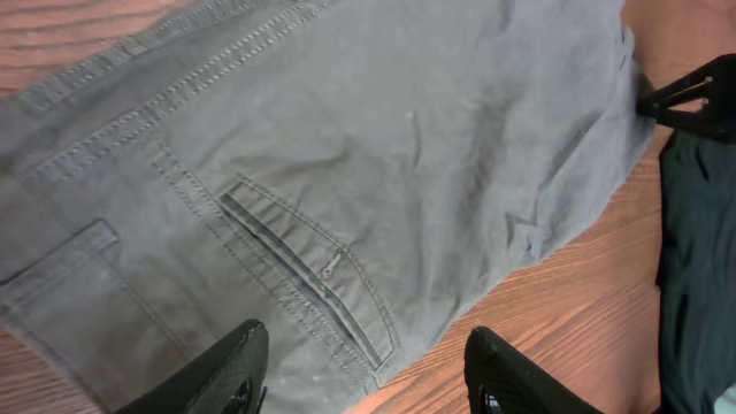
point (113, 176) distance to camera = 186 mm.
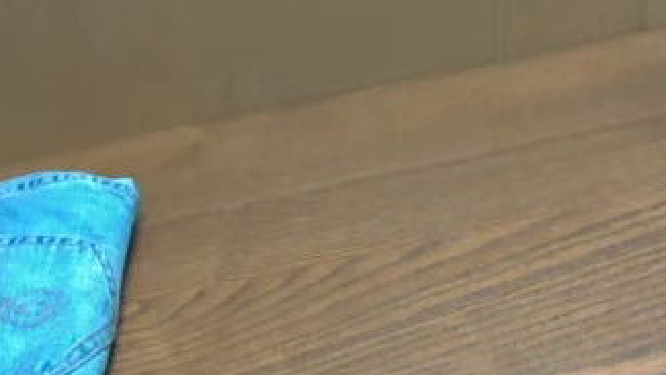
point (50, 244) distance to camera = 391 mm.
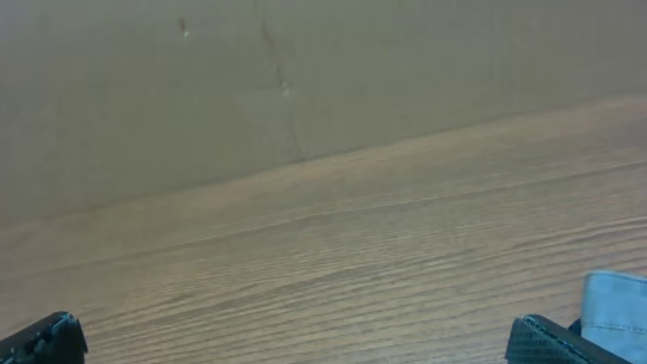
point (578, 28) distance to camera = 553 mm.
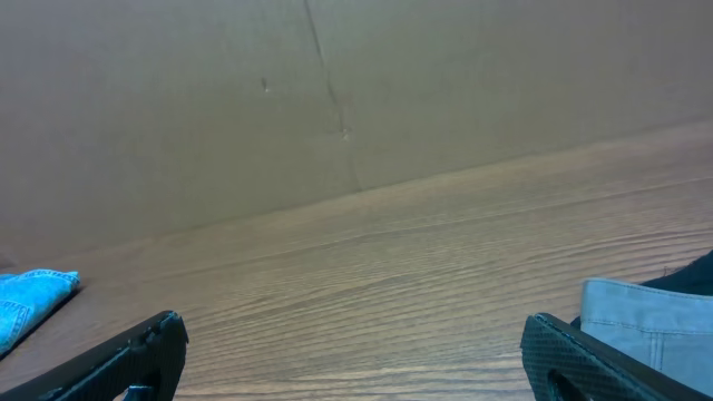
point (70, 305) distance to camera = 567 mm.
